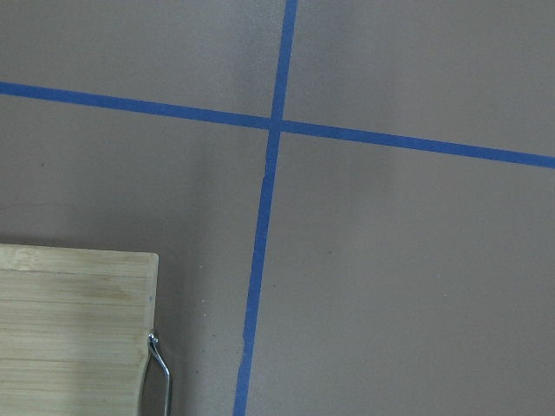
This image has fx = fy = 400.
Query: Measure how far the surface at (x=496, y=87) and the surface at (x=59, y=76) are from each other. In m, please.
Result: 0.392 metres
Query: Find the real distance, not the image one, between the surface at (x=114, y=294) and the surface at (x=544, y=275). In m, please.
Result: 0.380 metres
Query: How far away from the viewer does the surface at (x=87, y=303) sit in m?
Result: 0.315 metres
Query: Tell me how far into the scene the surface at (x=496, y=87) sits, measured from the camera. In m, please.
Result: 0.374 metres
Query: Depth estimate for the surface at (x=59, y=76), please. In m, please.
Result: 0.339 metres
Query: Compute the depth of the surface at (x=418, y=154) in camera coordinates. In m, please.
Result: 0.364 metres
